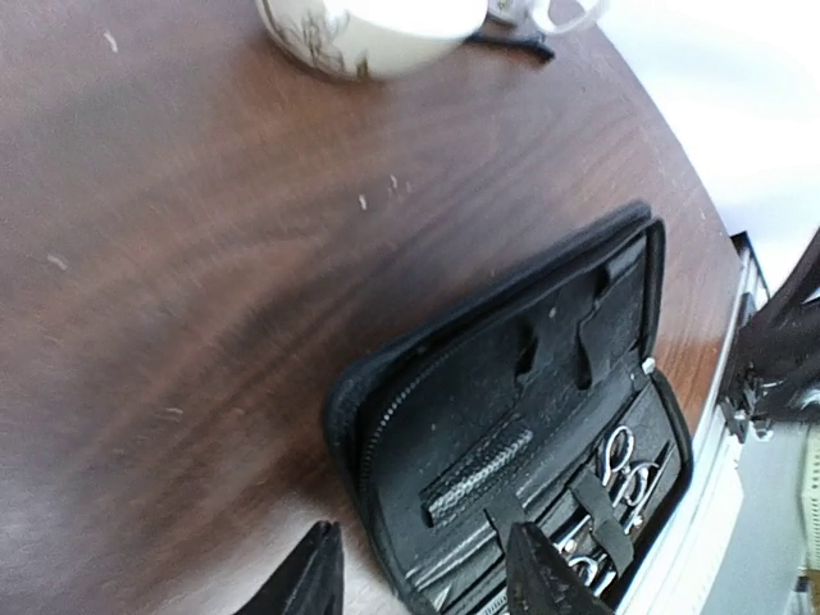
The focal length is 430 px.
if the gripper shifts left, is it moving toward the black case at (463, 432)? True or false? false
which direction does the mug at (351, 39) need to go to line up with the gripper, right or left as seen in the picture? right
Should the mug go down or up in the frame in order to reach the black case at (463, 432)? down
